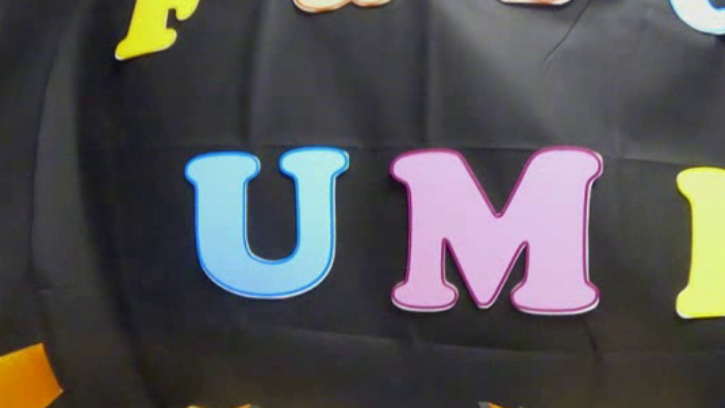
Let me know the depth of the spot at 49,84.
0.894 m from the camera.
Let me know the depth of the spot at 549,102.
0.707 m from the camera.
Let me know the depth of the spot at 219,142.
0.836 m from the camera.
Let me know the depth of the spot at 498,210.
0.710 m from the camera.
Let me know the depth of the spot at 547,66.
0.718 m from the camera.
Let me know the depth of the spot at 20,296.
0.766 m from the camera.
